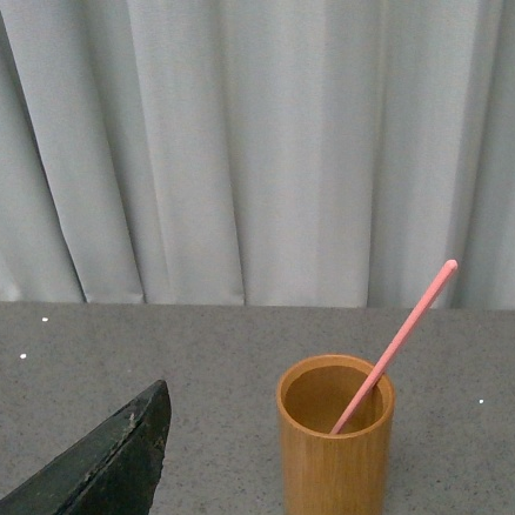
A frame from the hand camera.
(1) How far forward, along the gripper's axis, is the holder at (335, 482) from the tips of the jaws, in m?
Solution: 0.127
